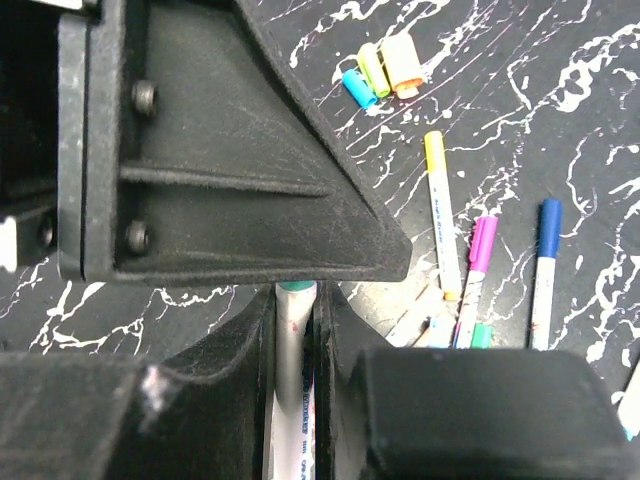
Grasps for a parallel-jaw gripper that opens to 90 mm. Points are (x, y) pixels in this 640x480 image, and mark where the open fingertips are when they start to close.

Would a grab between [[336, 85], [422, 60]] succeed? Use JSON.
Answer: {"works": true}

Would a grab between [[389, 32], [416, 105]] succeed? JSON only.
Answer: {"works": true}

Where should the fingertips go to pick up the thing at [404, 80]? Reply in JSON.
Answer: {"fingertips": [[338, 66], [430, 76]]}

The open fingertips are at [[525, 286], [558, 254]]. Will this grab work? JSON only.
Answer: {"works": false, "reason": "slips"}

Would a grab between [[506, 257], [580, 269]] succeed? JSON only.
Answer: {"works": true}

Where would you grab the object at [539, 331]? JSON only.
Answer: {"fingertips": [[518, 266], [566, 274]]}

